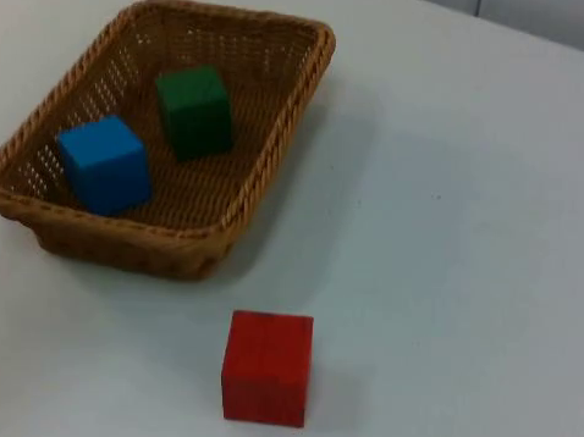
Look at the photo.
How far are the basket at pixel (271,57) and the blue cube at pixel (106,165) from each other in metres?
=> 0.216 m
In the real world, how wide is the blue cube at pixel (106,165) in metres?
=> 0.063 m
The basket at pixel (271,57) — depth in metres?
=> 0.664 m
